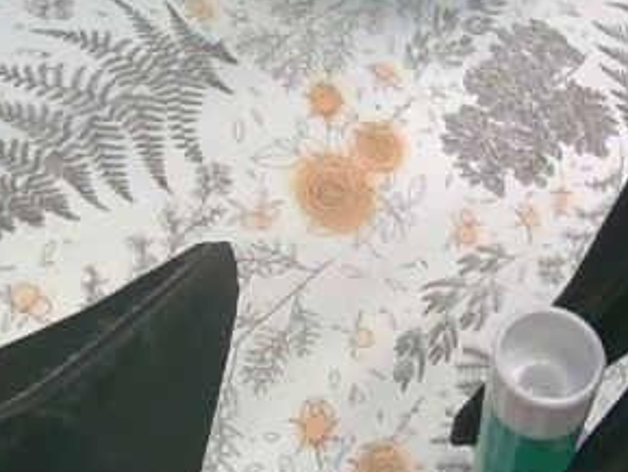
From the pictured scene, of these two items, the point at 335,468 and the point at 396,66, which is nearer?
the point at 335,468

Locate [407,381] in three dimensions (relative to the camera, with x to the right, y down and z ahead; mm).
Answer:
(46, 70, 417)

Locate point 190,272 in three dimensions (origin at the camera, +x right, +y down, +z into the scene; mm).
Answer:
(-18, 5, 131)

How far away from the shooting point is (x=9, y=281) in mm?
372

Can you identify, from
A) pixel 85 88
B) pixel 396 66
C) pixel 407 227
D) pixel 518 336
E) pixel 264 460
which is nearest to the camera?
pixel 518 336

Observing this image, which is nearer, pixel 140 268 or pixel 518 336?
pixel 518 336

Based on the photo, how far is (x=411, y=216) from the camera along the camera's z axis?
45.5cm

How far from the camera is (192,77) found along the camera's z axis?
1.445 ft

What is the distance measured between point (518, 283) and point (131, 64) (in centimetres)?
23.2

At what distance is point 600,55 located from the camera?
566 millimetres

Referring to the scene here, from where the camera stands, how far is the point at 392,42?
49.9 cm

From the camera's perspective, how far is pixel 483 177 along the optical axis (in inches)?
19.05

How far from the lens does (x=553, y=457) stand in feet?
0.507

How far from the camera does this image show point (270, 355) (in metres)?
0.398

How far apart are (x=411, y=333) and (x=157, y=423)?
31.8cm

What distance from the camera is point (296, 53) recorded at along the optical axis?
1.545 feet

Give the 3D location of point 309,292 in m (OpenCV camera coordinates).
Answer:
(-0.001, 0.026, 0.417)

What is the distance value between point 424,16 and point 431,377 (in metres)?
0.226

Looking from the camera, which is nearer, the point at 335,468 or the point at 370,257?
the point at 335,468

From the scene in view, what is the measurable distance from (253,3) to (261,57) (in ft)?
0.117

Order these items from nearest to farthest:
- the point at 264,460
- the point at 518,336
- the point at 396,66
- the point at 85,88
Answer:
the point at 518,336
the point at 264,460
the point at 85,88
the point at 396,66

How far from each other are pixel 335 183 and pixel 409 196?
0.141 ft
